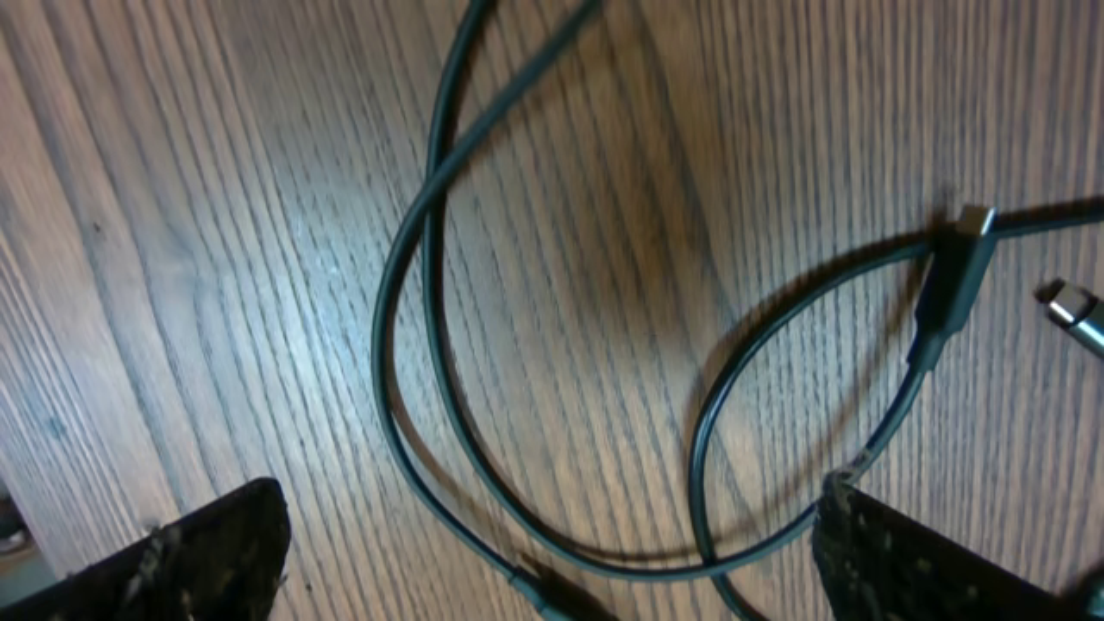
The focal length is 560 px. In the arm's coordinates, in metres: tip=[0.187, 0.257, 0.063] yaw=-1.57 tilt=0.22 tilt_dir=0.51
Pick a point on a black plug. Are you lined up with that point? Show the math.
Black plug: at (968, 240)
Going straight down, the gripper lands at: (577, 363)
Gap right in the picture ≈ 0.095 m
Gap up in the picture ≈ 0.040 m
Picture right, in the arm's axes = (cos(yaw), sin(yaw)) = (cos(-1.57), sin(-1.57)) = (0.001, -1.000)
Picture up, in the arm's axes = (-sin(yaw), cos(yaw)) = (1.000, 0.001)
Move = gap right × picture right + gap up × picture up = 0.095 × (0.001, -1.000) + 0.040 × (1.000, 0.001) = (0.040, -0.095) m
New position = tip + move = (0.187, 0.257) + (0.040, -0.095) = (0.227, 0.162) m
Distance to move = √(0.040² + (-0.095)²) = 0.103 m
Lined up (within 0.02 m)? 0.103 ≥ 0.02, so no
